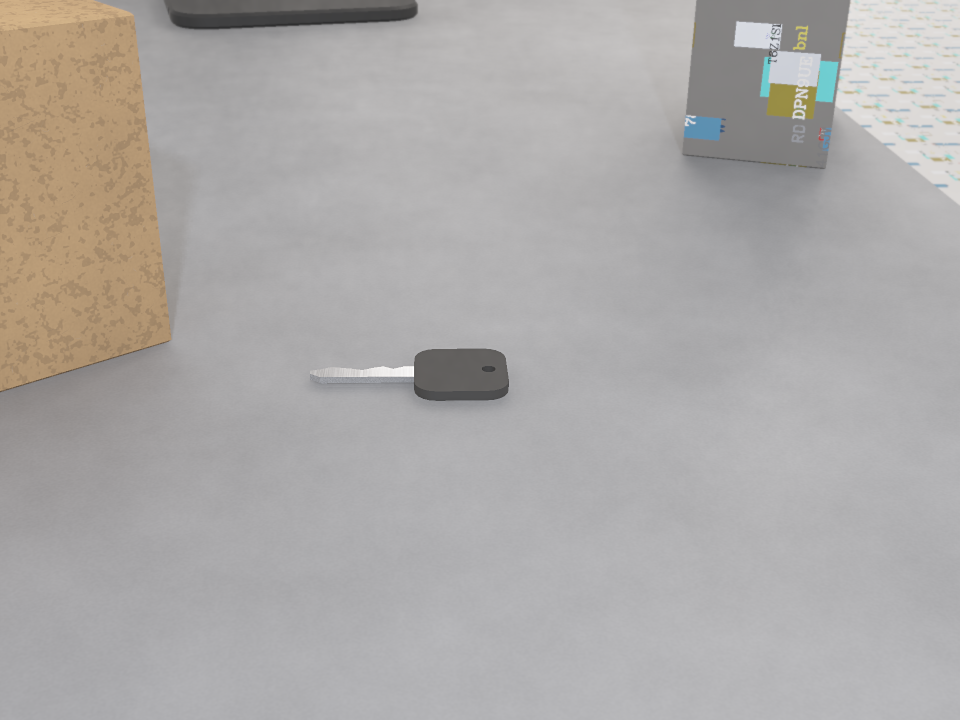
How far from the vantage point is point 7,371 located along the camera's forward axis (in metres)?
0.324

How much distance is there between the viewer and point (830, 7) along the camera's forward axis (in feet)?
1.607

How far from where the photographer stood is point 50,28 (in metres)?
0.299

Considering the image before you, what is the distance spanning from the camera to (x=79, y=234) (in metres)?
0.324

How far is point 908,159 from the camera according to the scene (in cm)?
266.7

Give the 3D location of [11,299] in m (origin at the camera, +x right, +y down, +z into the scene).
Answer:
(-0.126, -0.016, 0.318)

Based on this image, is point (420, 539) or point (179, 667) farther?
point (420, 539)

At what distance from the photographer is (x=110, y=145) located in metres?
0.321

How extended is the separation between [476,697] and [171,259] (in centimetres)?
24.3

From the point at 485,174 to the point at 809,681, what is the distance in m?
0.320

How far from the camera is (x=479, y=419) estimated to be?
31.6 cm

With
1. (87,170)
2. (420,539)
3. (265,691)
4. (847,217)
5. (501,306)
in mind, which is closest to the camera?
(265,691)

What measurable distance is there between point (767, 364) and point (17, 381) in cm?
21.4

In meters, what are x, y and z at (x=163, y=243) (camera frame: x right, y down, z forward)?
(-0.115, -0.042, 0.429)

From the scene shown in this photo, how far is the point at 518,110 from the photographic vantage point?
1.978 feet

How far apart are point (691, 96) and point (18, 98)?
1.019 ft

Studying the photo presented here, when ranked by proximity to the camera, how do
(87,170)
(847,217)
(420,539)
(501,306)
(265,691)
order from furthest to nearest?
(847,217) > (501,306) > (87,170) > (420,539) > (265,691)

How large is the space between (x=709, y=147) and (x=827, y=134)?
0.167 ft

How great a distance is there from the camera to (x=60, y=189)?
316mm

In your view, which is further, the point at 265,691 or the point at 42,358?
the point at 42,358

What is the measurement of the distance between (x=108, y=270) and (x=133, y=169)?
0.097ft

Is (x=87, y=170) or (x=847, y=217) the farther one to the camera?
(x=847, y=217)

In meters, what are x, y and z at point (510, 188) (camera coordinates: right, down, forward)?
(0.013, -0.071, 0.490)
